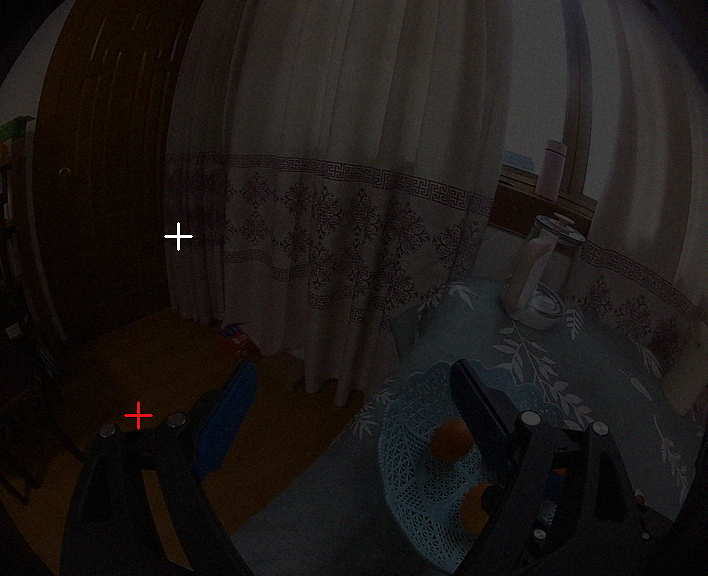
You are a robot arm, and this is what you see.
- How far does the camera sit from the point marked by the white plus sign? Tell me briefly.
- Depth: 112.8 cm.
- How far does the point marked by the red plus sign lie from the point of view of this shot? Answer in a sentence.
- The point marked by the red plus sign sits about 79.2 cm away.
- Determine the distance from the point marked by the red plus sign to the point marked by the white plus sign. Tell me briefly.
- ~85.9 cm
